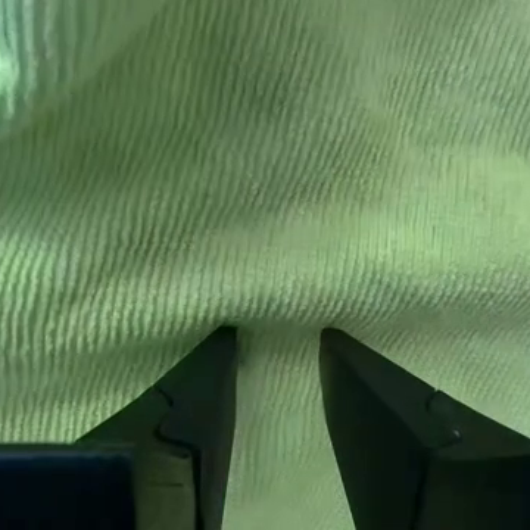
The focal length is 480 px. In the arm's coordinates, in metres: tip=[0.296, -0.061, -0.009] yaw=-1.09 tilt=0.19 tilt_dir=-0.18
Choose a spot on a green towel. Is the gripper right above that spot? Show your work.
Green towel: at (278, 386)
Spot straight below the gripper: (284, 345)
Offset right in the image ≈ -0.001 m
Offset up in the image ≈ -0.011 m
Image right, in the arm's axes = (cos(yaw), sin(yaw)) = (cos(-1.09), sin(-1.09)) = (0.462, -0.887)
Image up, in the arm's axes = (-sin(yaw), cos(yaw)) = (0.887, 0.462)
Move = offset right × image right + offset up × image up = -0.001 × (0.462, -0.887) + (-0.011) × (0.887, 0.462) = (-0.010, -0.004) m
Target = tip + move = (0.296, -0.061) + (-0.010, -0.004) = (0.286, -0.065) m
Distance to move = √((-0.010)² + (-0.004)²) = 0.011 m
Lined up (within 0.02 m)? 0.011 < 0.02, so yes
